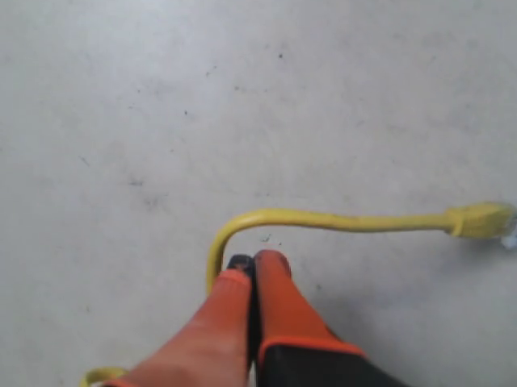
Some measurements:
For the fingers to line up with the plug at (484, 218), the hand should shift 8.2 centimeters to the right.
In the gripper's frame, the plug at (484, 218) sits relative to its pointing line, up or down, at 0.8 centimeters up.
The along-axis distance from the fingertips to the plug at (484, 218) works out to 2.6 centimeters.
